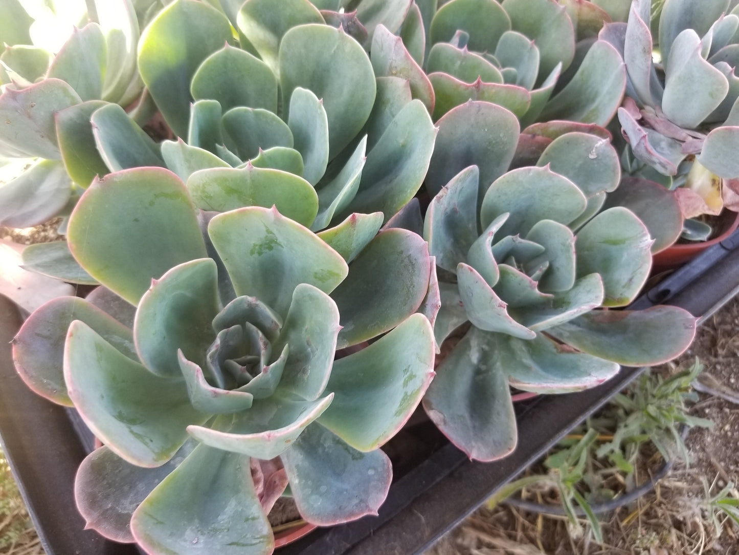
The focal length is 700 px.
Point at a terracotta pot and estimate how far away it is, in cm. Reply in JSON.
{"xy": [292, 533], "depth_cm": 32.4}
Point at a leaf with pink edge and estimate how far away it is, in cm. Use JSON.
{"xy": [126, 400], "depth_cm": 26.1}
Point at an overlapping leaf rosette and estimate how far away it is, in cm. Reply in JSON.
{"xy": [533, 276], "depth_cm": 33.1}
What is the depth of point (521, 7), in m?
0.376
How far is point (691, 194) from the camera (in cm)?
39.1
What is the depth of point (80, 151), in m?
0.285
